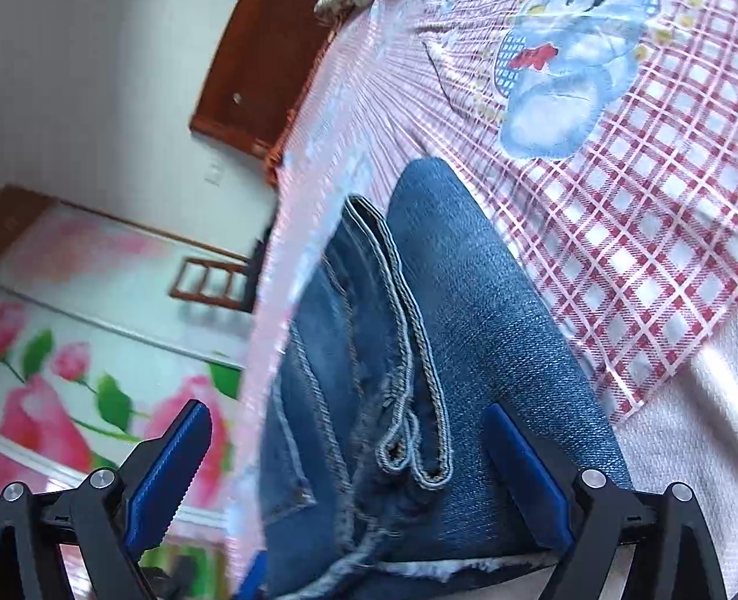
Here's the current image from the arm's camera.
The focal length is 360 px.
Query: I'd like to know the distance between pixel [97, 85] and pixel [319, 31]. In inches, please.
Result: Around 63.2 inches, point to point.
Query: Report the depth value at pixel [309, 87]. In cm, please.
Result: The depth is 149.8 centimeters.
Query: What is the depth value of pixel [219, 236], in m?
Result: That's 2.604 meters.
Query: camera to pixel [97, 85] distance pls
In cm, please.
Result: 165.0 centimeters from the camera.
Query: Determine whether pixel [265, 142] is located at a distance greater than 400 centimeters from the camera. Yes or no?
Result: No
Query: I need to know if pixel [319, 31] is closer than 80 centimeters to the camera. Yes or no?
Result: No
